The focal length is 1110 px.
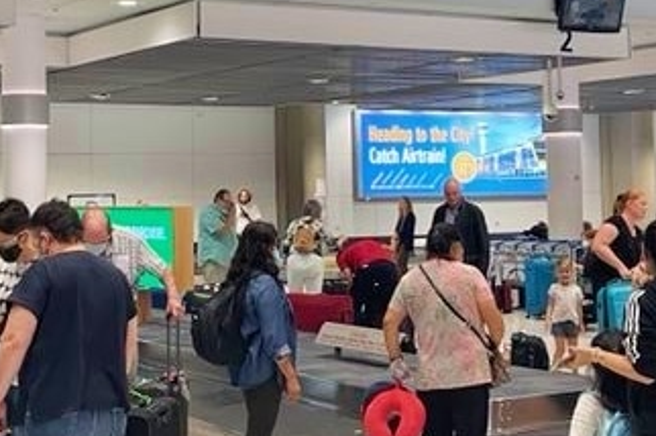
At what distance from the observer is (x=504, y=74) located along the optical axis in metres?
13.6

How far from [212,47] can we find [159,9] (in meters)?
0.61

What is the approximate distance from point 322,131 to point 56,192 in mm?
5515

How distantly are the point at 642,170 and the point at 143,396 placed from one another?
2304cm

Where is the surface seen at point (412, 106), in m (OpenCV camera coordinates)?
(1.40, -1.90, 19.53)

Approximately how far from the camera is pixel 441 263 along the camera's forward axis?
5491 millimetres

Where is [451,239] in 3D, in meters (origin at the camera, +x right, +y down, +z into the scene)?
(0.57, 0.10, 5.48)

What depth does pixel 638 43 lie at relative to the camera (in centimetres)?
1460

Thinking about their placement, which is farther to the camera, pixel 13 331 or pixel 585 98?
pixel 585 98

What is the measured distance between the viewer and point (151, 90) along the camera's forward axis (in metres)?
15.3

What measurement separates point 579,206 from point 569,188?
13.8 inches

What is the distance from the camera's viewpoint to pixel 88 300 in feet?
12.5

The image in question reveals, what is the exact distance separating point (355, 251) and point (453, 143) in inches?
536

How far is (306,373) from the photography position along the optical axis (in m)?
7.78

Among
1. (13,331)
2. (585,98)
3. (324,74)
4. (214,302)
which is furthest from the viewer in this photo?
(585,98)

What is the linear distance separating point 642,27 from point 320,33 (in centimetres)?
476

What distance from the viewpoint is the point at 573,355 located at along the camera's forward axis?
153 inches

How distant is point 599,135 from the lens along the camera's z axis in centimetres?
2695

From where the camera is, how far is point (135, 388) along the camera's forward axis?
5.07 metres

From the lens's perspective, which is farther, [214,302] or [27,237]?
[214,302]

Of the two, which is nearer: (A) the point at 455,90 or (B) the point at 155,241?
(B) the point at 155,241

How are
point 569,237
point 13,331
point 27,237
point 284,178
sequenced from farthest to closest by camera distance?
1. point 284,178
2. point 569,237
3. point 27,237
4. point 13,331

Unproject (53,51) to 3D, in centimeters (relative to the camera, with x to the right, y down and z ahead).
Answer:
(-304, -186, 1215)
